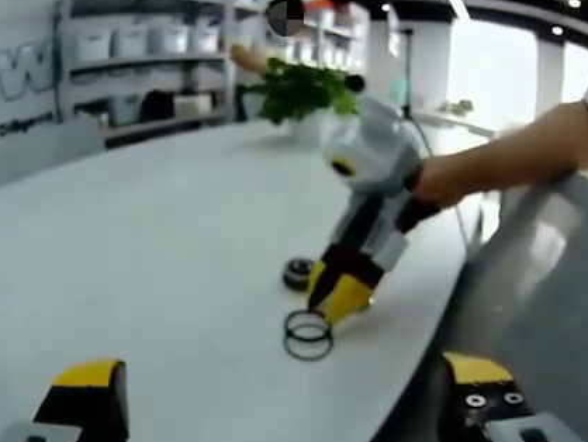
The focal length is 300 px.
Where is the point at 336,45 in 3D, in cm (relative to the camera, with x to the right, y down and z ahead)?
(65.9, -254.5, 379.9)

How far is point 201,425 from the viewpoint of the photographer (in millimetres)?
172

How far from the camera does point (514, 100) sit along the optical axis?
3555 millimetres

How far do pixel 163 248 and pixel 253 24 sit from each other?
1590 mm

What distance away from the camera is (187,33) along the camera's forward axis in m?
1.983

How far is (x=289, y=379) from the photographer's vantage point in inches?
8.55

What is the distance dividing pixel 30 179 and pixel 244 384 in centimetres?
102.5

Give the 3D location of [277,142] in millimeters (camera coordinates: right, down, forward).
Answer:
(-55, -277, 1036)

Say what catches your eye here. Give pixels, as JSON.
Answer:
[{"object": "rings", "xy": [308, 334]}]

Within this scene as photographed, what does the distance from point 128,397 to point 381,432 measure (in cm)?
20.0

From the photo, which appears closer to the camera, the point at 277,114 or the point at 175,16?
the point at 277,114

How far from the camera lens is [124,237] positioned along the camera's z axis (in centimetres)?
41.0

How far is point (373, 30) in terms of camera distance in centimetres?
443.7

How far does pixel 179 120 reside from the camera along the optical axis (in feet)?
7.297

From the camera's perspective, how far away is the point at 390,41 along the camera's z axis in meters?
1.815

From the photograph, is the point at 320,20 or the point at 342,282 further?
the point at 320,20

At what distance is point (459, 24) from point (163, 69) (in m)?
4.652

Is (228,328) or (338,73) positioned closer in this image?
(228,328)
